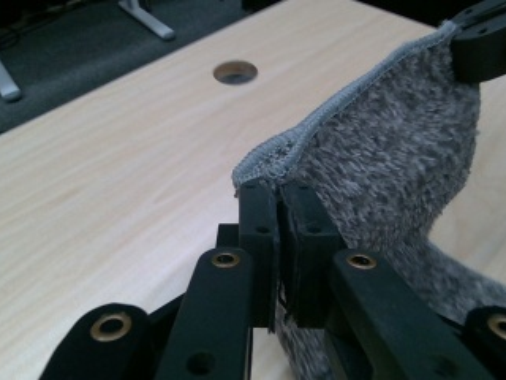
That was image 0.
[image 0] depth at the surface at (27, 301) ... 22 centimeters
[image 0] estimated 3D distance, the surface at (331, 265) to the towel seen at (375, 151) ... 9 centimeters
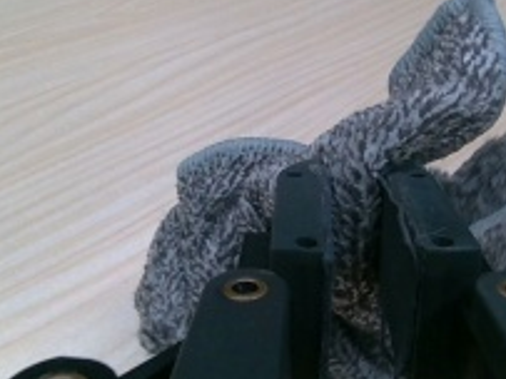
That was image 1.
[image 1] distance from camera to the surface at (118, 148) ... 26 centimeters
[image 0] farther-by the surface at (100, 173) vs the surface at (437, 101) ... 14 centimeters
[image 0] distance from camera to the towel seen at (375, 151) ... 15 centimeters
